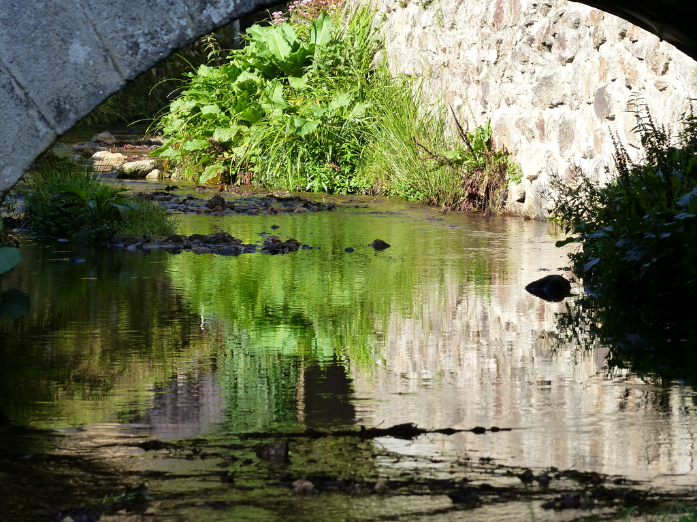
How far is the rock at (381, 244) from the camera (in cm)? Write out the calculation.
Opposite edges: (375, 239), (387, 247)
True span ≈ 10.0 cm
Span in the image = √((387 - 375)² + (247 - 239)²) = 14 px
Focal length ≈ 4030 px
Distance = focal length · true span / span in the image = 4030 · 10.0 / 14 = 2878.6 cm
